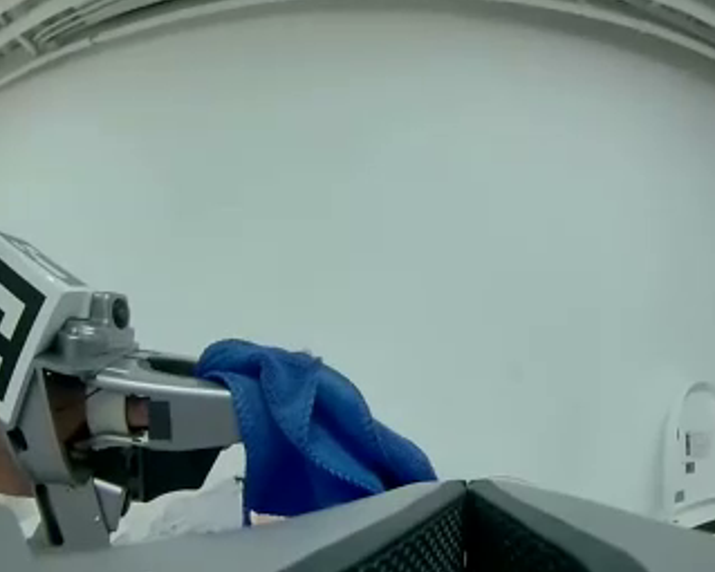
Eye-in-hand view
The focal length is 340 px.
Question: Tell me the distance between the surface at (678, 261) and the surface at (539, 216). Use meters. Reply in plain English.
Answer: The distance from the surface at (678, 261) to the surface at (539, 216) is 0.611 m.

Question: The surface at (563, 416) is how far from the camera? Use meters. Reply in plain English.
Answer: From the lens, the surface at (563, 416) is about 0.918 m away.

Question: Say the depth of the surface at (276, 234). Use meters. Reply in plain English.
Answer: The surface at (276, 234) lies at roughly 1.181 m from the camera.

Question: Determine whether the surface at (678, 261) is positioned at a distance of less than 2 m from the camera. Answer yes or no.
Answer: yes

